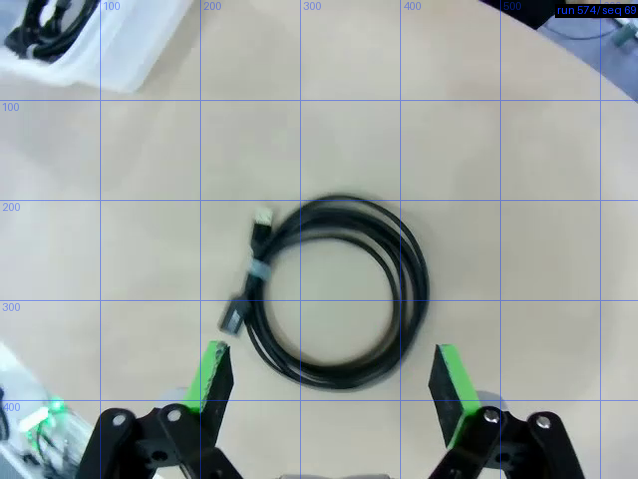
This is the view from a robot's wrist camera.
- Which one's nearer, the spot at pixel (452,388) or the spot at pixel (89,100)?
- The spot at pixel (452,388)
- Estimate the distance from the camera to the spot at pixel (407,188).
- 27.9 cm
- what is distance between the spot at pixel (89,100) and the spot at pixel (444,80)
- 36.0 cm
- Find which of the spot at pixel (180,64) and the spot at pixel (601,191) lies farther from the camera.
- The spot at pixel (180,64)
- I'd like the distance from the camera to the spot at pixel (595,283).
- 26.0 cm
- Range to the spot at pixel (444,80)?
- 27.0 cm
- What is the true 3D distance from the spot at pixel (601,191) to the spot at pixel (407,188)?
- 18.9 cm
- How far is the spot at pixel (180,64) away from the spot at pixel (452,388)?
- 34.3 cm
